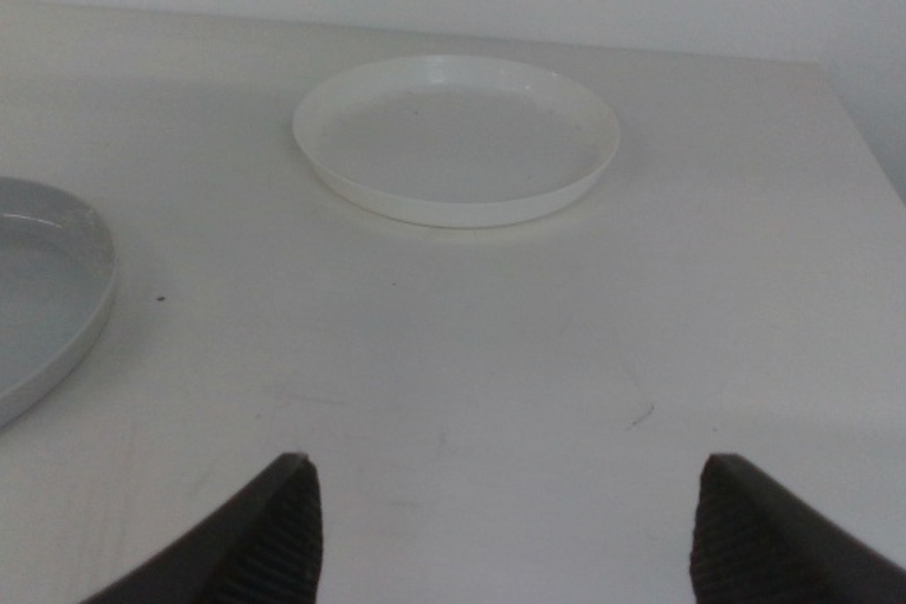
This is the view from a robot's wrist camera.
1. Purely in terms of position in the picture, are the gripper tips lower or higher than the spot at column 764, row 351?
The gripper tips are lower in the picture.
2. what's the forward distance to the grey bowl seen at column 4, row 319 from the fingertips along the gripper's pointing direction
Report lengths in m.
That'd be 0.200 m.
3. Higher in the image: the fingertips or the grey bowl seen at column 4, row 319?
The grey bowl seen at column 4, row 319 is higher in the image.
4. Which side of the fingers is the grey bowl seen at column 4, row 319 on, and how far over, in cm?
From here, 20.7 cm to the left.
